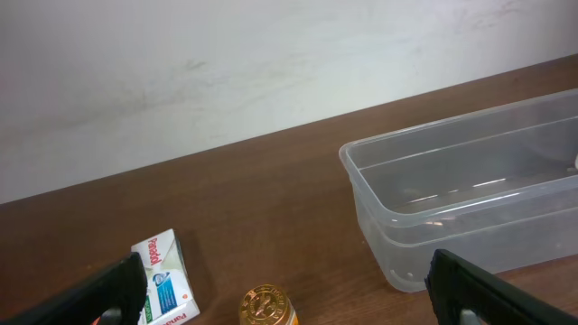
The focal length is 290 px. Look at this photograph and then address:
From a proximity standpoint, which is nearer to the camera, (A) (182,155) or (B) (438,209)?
(B) (438,209)

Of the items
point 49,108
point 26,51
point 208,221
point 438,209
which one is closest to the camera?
point 438,209

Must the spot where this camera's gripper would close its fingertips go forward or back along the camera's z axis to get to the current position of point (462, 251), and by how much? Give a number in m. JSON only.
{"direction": "forward", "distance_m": 0.137}

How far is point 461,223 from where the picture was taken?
0.214 meters

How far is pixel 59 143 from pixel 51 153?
2.9cm

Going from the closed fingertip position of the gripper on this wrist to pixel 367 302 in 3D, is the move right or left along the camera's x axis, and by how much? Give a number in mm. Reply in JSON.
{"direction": "right", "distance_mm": 69}

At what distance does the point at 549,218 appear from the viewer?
0.221m

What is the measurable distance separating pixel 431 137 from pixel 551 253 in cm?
14.5

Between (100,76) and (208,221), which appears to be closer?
(208,221)

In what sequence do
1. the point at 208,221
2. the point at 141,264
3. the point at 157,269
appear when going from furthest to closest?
the point at 208,221, the point at 157,269, the point at 141,264

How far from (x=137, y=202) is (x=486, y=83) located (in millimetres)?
744

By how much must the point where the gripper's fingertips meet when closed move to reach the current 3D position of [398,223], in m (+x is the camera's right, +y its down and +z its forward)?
(0.079, 0.010, 0.116)

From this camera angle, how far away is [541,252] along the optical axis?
249 mm

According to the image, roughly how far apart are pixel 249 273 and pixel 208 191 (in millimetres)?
198

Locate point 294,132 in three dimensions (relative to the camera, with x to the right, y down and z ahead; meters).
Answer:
(0.010, -0.065, 0.612)

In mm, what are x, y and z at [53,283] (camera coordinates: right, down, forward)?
(-297, 150, 364)

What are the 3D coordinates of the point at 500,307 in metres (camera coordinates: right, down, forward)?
(0.047, 0.032, 0.064)

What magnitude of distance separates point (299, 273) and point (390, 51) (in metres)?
0.498

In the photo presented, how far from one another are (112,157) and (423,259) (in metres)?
0.605

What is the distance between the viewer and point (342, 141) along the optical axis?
53.7 centimetres

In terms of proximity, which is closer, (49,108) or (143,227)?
(143,227)

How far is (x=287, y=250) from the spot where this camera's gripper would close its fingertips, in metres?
0.247

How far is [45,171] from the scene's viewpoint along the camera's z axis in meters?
0.588

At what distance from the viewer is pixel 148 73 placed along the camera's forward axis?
0.540m

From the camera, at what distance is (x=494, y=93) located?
0.583m

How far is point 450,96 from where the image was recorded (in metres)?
0.615

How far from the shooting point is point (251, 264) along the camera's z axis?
1.070ft
